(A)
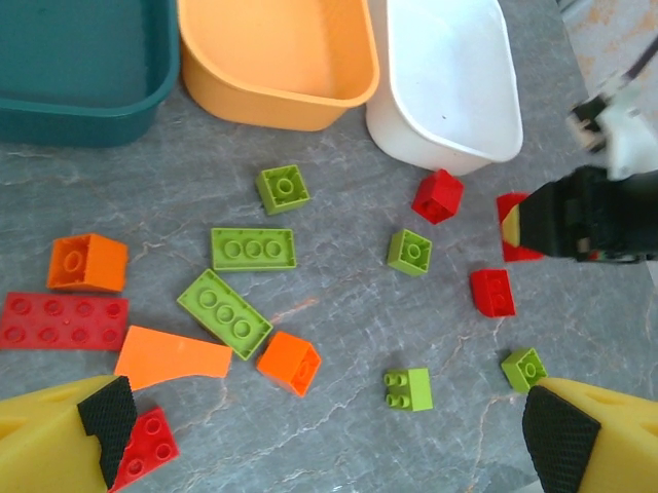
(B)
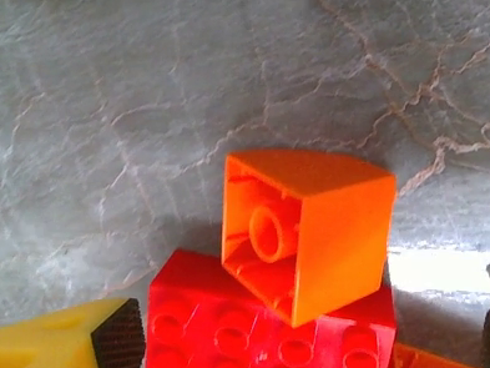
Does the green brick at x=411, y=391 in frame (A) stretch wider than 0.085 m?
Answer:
no
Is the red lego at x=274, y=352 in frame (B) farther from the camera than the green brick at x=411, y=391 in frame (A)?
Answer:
no
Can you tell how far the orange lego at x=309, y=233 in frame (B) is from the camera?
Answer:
about 0.103 m
